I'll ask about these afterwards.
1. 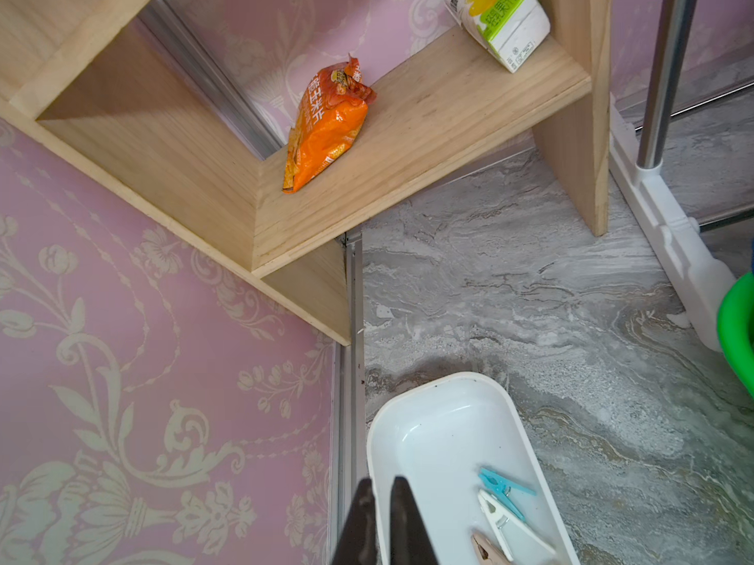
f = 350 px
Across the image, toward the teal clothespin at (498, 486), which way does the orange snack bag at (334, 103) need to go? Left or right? right
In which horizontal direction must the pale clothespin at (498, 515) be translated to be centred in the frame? left
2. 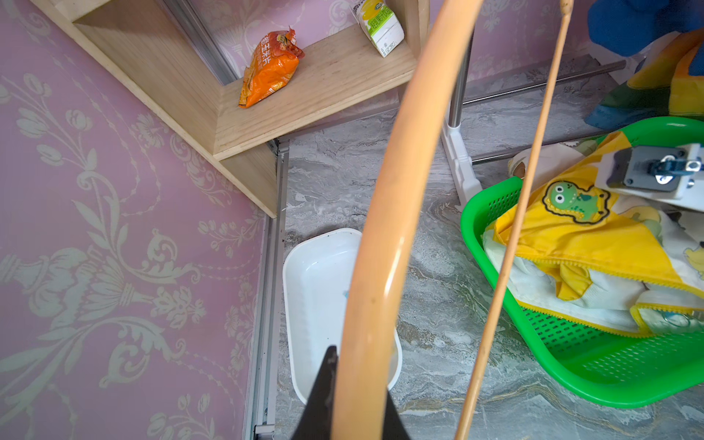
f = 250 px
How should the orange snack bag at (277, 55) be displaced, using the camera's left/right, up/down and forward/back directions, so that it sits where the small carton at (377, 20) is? 16.3 centimeters to the right, 3.1 centimeters up, 3.3 centimeters back
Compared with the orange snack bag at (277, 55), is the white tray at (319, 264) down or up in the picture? down
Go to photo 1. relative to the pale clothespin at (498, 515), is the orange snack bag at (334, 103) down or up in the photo up
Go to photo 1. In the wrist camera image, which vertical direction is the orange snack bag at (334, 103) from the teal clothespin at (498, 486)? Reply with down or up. up
